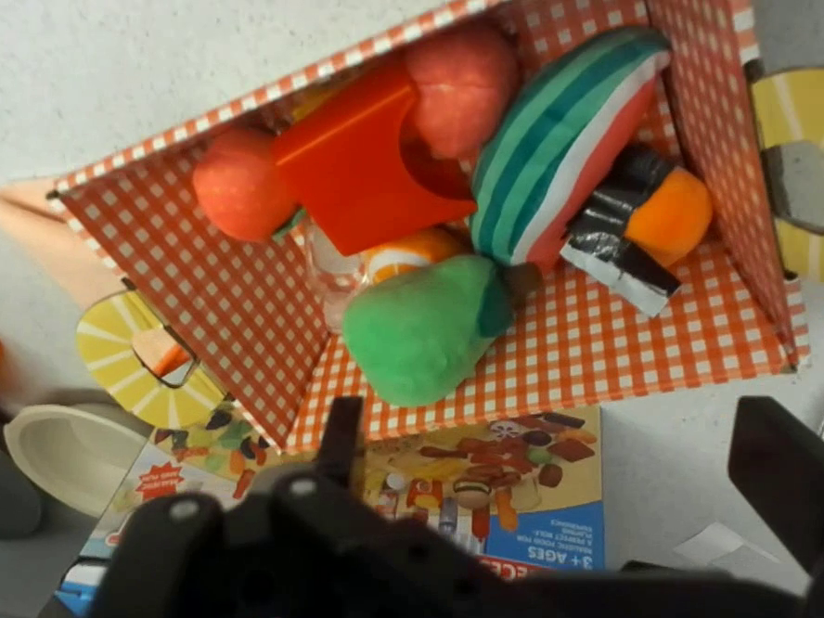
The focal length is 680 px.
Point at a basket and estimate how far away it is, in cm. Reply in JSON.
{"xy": [583, 354], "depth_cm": 31.5}
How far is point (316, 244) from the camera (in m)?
0.371
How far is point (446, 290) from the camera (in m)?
0.301
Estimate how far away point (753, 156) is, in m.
0.219
